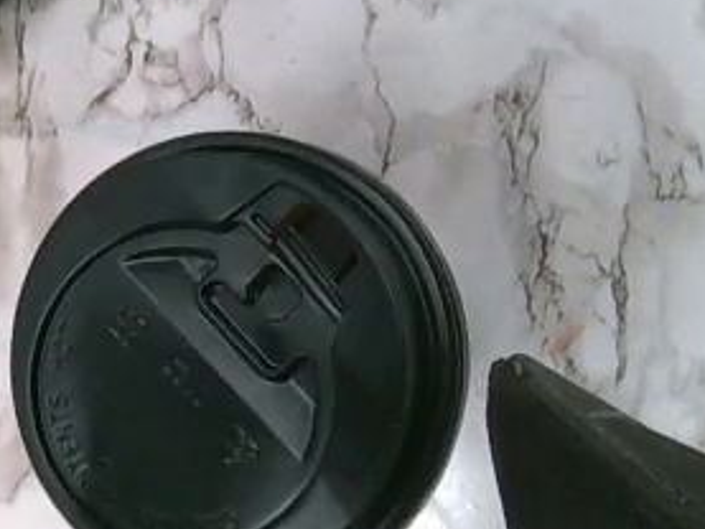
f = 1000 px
3D distance between point (153, 204) and point (80, 507)	6 centimeters.
3D distance between point (131, 286) and point (645, 128)	16 centimeters.
3D distance between point (657, 410) and point (545, 227)	6 centimeters.
closest between point (545, 227) and point (97, 260)	Point (97, 260).
distance from camera to point (657, 410)	28 centimeters.
sensor-to-point (645, 128) distance	28 centimeters.
point (153, 204) distance to camera	18 centimeters.
point (80, 507) distance from lens	19 centimeters.
